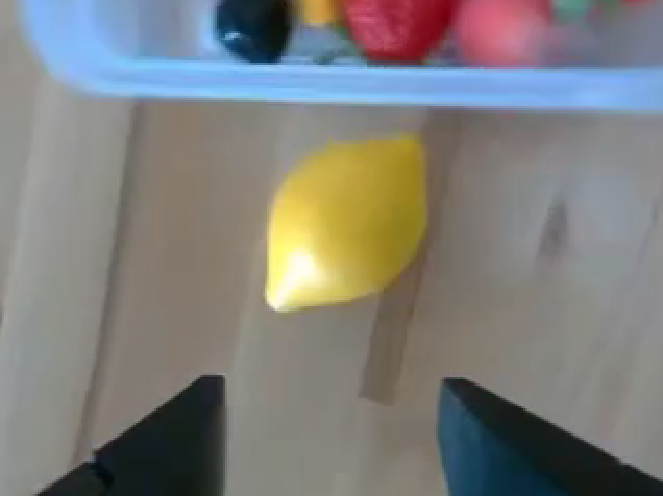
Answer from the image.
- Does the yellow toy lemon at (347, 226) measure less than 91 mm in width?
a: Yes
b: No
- a
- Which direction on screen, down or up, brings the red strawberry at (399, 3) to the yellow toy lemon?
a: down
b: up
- a
